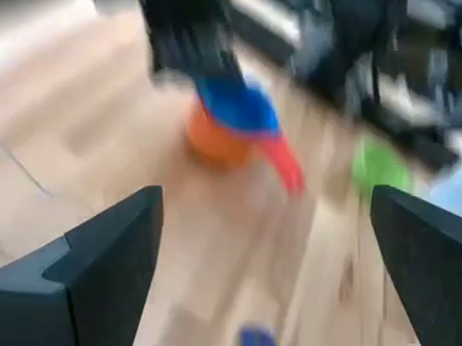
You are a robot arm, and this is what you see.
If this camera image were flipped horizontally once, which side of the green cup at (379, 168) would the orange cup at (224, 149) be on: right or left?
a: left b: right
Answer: b
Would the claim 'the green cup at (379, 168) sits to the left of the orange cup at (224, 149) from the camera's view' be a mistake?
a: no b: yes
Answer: b
